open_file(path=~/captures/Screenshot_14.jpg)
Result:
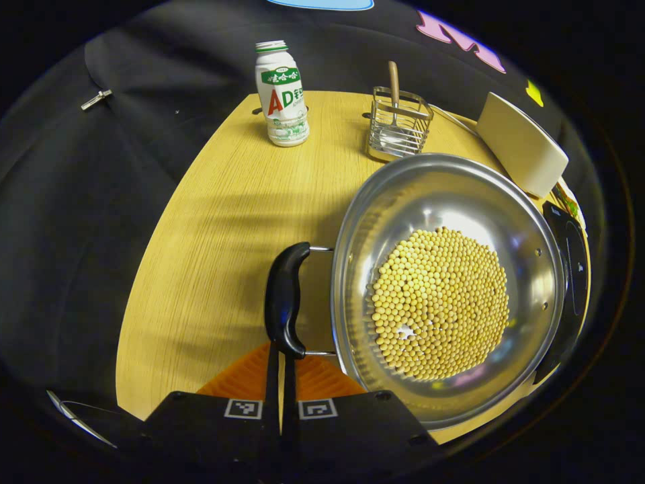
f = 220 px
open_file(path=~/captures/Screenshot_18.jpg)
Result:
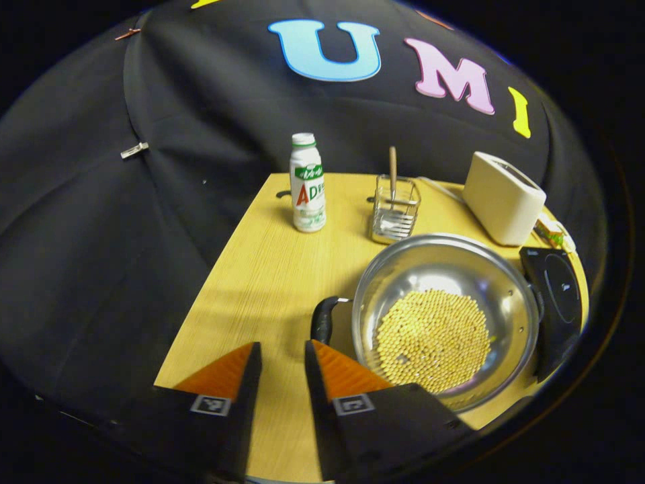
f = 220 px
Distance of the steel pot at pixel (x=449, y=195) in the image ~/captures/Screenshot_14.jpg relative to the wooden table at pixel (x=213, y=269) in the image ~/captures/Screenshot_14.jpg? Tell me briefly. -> Close to 26.0 centimetres.
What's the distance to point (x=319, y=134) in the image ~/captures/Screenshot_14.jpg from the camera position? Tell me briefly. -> Looks like 30.0 centimetres.
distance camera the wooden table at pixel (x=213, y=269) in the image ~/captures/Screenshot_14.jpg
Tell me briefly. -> Around 18.3 centimetres.
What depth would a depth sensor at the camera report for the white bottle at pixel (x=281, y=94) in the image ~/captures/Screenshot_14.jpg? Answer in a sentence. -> It's 19.4 centimetres away.
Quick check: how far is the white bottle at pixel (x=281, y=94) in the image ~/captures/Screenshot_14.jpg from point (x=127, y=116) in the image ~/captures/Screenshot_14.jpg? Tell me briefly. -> Looks like 52.1 centimetres.
